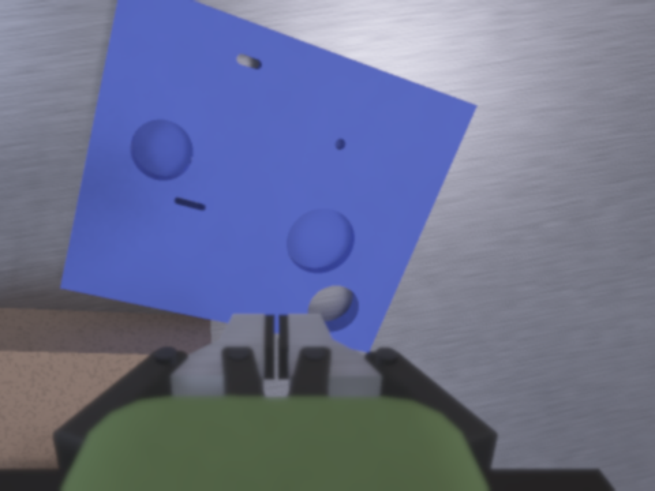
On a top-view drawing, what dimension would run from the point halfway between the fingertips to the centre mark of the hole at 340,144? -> 2.3 inches
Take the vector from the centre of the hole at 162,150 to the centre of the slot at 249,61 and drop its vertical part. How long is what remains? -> 2.4 inches
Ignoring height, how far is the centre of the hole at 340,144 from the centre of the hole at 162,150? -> 3.6 inches
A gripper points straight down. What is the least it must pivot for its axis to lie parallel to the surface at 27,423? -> 90°
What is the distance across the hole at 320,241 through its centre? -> 1.6 inches
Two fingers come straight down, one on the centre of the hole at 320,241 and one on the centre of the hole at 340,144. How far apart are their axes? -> 2.2 inches
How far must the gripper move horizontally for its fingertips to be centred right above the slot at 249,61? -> 2.4 inches
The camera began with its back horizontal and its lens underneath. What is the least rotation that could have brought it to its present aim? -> 26°
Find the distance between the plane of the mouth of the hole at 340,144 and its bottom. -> 0.2 inches
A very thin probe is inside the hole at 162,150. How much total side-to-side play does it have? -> 1.2 inches
